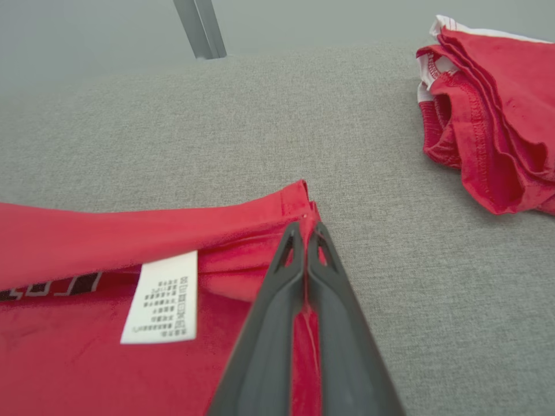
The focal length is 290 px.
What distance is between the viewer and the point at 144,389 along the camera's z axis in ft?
0.464

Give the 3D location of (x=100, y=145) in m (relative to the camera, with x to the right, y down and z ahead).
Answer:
(-0.160, -0.057, 0.264)

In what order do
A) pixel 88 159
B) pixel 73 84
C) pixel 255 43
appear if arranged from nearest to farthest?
pixel 88 159 < pixel 73 84 < pixel 255 43

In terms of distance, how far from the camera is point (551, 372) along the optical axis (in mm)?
122

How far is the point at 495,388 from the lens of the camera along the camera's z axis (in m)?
0.124

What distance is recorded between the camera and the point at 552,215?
16.4 cm

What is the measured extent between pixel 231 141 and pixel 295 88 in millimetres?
94

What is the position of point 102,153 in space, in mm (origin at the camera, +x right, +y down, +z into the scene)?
(-154, -48, 257)

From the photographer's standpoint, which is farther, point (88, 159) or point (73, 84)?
point (73, 84)

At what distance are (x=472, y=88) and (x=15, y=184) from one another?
1.186ft

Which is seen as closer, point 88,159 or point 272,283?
point 272,283

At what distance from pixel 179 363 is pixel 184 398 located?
1.6 centimetres

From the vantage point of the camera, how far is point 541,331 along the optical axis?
0.432 feet

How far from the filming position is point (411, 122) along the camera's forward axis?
0.227m

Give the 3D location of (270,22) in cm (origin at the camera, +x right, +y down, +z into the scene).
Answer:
(-1.4, -38.5, 58.3)

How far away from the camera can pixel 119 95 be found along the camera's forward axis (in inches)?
12.75

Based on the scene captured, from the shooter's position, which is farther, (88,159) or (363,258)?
(88,159)

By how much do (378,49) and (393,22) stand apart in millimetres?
337

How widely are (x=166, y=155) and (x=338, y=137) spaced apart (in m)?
0.143

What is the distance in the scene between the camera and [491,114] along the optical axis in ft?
0.516

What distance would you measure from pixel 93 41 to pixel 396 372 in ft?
2.675

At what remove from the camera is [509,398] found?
121 mm

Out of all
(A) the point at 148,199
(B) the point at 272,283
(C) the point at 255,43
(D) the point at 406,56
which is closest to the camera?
(B) the point at 272,283
